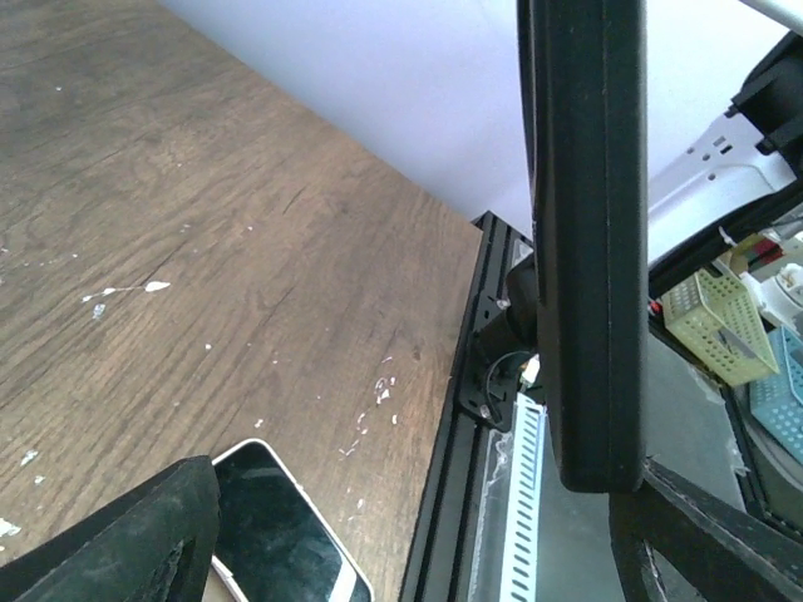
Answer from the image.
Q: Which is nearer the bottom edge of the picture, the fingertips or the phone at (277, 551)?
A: the phone at (277, 551)
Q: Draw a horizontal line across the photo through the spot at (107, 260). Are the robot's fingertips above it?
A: no
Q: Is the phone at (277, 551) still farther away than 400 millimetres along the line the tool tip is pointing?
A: no
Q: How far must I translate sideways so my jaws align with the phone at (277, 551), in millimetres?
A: left: 89
